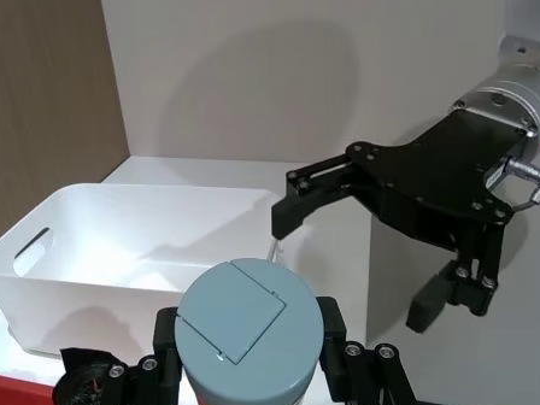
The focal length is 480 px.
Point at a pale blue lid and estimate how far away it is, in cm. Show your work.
Pixel: (248, 322)
Endpoints: (176, 339), (322, 339)
Apparent size = 322 - 176 = 146 px
Actual size: about 5.0 cm
Depth = focal length * actual size / apparent size = 480 * 5.0 / 146 = 16.4 cm
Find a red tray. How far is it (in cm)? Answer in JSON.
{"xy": [22, 404], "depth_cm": 39.5}
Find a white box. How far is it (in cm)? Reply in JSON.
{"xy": [91, 299], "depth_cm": 44.5}
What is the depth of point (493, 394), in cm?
101.7
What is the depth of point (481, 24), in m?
0.696
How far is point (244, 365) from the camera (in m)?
0.157
